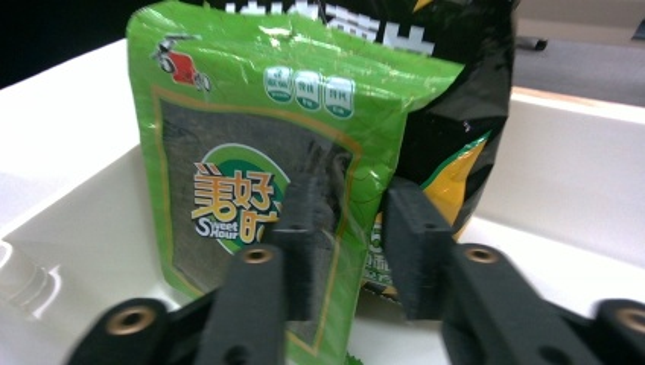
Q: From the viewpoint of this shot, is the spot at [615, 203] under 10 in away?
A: Yes.
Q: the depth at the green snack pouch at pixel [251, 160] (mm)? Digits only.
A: 116
